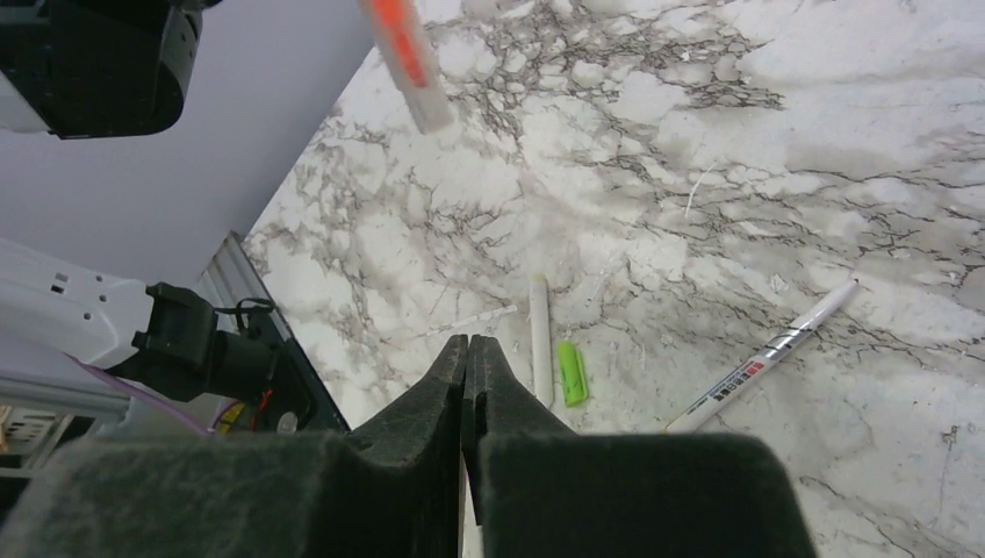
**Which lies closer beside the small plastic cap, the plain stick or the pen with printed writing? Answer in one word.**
Stick

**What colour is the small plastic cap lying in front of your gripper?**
Bright green

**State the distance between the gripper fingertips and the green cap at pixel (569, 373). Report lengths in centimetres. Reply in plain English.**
Roughly 18.6 centimeters.

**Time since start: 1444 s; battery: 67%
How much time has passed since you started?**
1444 s

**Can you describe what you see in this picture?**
Your dark gripper jaws are over a marble-patterned surface with a few slim pen-like items and a small cap, with parts of robot equipment on the left.

